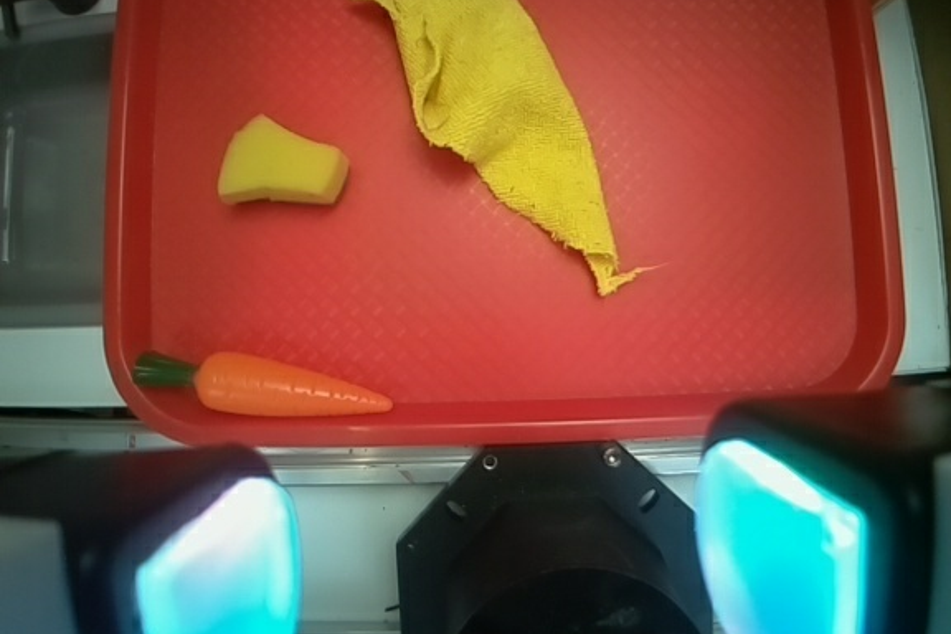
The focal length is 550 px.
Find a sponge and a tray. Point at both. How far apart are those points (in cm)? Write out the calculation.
Sponge: pixel (283, 164), depth ≈ 27.8 cm
Tray: pixel (496, 421), depth ≈ 26.7 cm
Gap in the image plane ≈ 16.9 cm
Depth gap = 27.8 − 26.7 = 1.1 cm
Total distance = √(gap in the image plane² + depth gap²) = √(16.9² + 1.1²) = 16.9 cm
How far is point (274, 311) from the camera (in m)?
0.288
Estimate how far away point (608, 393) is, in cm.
28.5
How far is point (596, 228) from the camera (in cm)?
28.8
